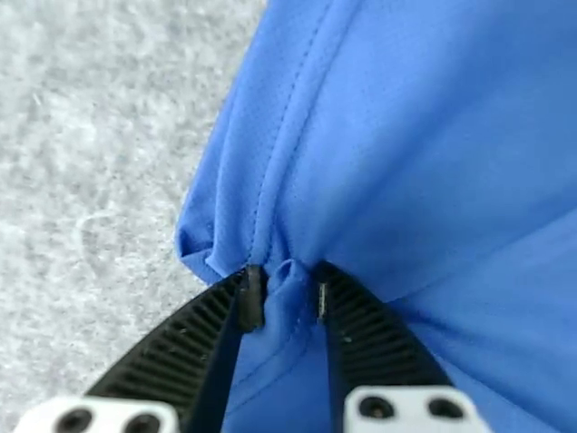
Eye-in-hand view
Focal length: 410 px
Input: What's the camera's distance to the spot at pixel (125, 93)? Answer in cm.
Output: 10.7 cm
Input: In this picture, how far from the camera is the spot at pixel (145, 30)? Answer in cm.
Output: 10.1 cm
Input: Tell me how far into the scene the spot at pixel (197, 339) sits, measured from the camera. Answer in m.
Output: 0.096 m
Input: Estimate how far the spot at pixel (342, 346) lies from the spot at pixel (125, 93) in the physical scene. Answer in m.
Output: 0.083 m
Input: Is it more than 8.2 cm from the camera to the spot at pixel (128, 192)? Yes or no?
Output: yes
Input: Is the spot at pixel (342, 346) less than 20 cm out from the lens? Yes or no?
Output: yes
